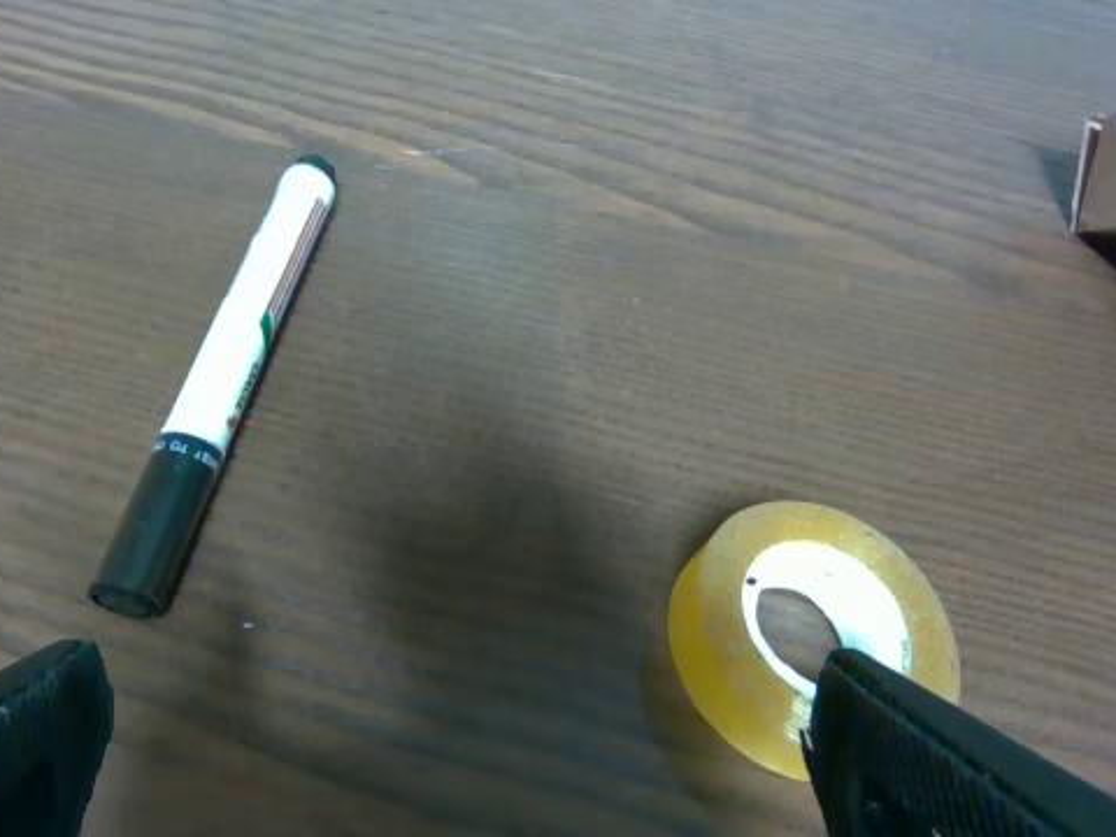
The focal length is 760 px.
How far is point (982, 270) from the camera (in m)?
0.25
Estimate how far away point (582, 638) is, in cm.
16.8
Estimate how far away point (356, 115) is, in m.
0.26
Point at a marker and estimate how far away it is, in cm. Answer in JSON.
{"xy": [152, 545], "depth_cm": 16.0}
